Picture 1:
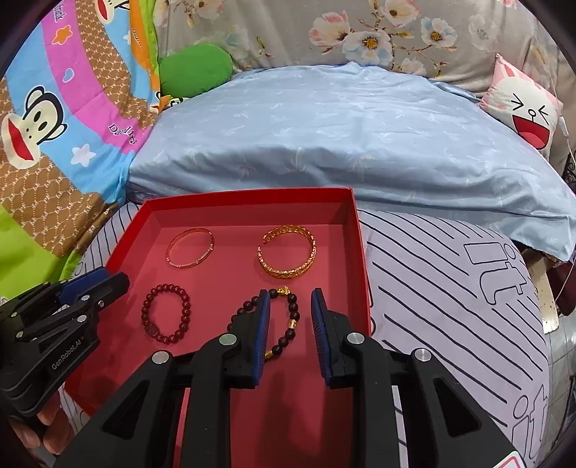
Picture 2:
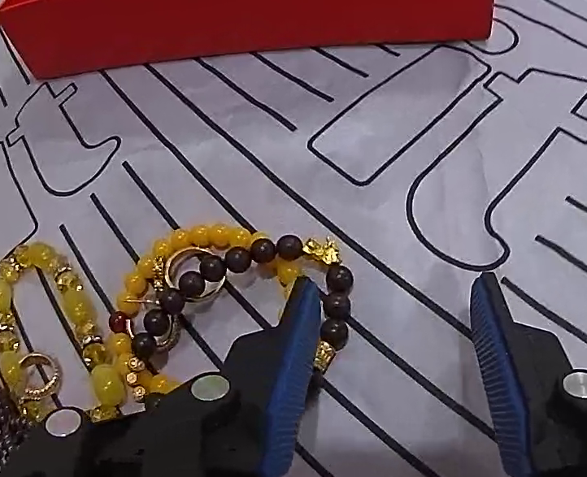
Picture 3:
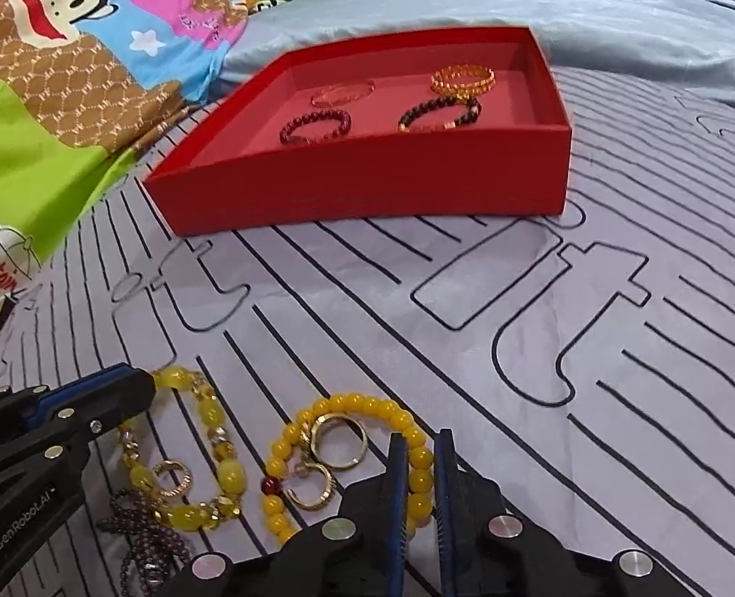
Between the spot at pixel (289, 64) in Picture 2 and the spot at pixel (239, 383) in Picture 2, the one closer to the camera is the spot at pixel (239, 383) in Picture 2.
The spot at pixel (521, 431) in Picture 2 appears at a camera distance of 7 centimeters.
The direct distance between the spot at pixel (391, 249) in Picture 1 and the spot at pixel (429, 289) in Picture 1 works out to 6 centimeters.
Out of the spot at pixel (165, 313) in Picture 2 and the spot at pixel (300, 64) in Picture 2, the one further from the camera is the spot at pixel (300, 64) in Picture 2.
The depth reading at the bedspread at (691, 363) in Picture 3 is 13 centimeters.
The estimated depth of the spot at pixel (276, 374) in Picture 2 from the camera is 9 centimeters.
